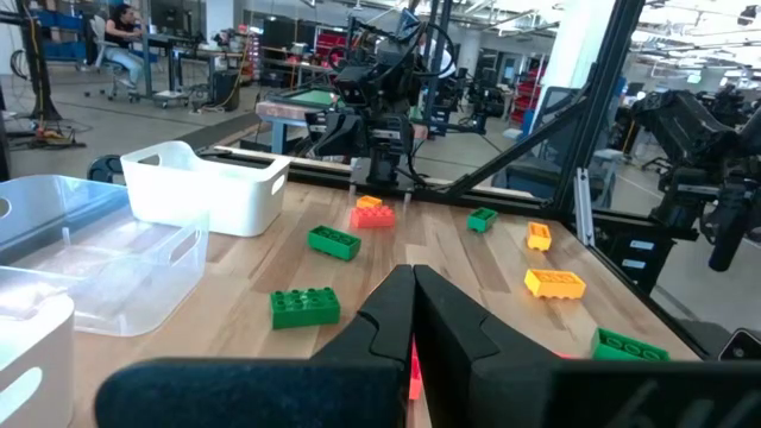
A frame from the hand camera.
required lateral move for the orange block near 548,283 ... Right.
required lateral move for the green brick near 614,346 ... Right.
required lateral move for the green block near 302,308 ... Left.
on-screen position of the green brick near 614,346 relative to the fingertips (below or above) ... Below.
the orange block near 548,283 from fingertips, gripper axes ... Right 7.5 inches, down 7.1 inches, forward 12.5 inches.
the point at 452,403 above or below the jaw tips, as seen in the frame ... Below.
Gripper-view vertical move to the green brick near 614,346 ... Down.
